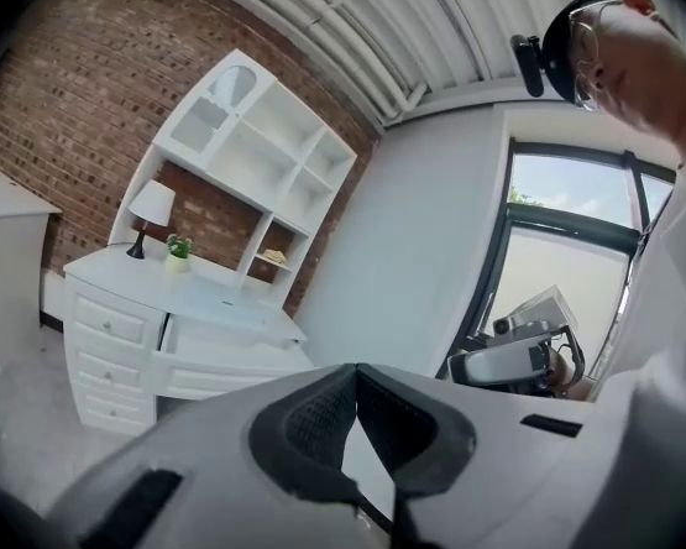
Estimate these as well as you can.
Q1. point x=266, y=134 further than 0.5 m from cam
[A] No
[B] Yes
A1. B

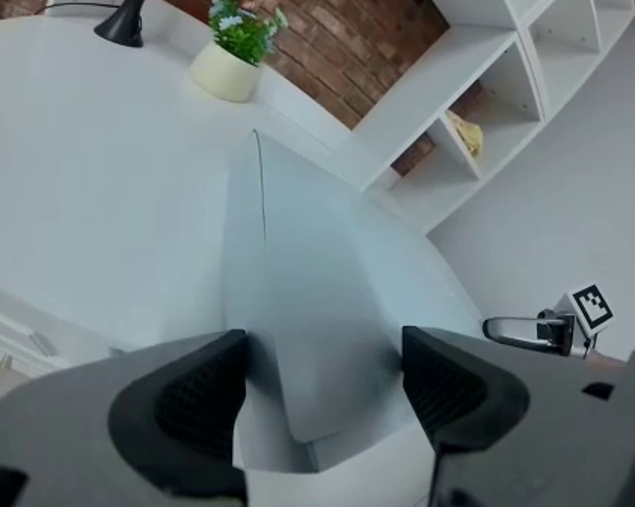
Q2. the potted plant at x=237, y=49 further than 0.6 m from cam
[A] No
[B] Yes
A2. A

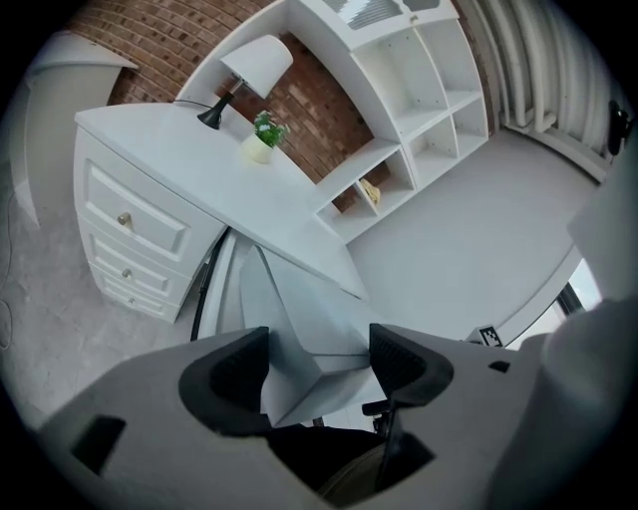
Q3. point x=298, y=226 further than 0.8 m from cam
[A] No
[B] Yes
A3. A

